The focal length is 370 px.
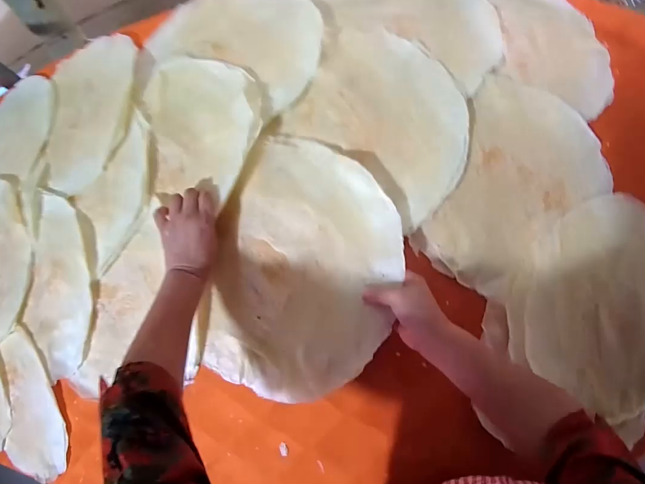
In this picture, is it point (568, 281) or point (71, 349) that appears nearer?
point (568, 281)

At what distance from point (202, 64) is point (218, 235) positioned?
31.5 centimetres

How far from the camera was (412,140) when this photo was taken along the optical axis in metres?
0.53

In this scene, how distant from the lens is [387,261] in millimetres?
489

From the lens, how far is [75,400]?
0.54 meters

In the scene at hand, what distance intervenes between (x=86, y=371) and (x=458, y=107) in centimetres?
76.5

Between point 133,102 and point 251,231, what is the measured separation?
355mm

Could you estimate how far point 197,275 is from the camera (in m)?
0.47

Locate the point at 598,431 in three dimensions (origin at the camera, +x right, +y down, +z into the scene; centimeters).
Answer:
(27.9, 19.2, 26.5)

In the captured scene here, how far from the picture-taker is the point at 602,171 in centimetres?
50.0

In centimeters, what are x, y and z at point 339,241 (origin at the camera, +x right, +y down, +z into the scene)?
(2.3, 0.0, 51.1)

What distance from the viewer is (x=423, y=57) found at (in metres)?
0.55

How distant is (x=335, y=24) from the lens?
0.58 metres

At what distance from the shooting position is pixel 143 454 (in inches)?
9.82

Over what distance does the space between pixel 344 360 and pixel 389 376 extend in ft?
0.25

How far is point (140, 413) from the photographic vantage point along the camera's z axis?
28.2 cm

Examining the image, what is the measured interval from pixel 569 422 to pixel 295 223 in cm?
43.0

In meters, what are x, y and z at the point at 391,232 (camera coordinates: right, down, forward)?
(0.091, -0.013, 0.491)

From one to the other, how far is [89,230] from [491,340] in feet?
2.23
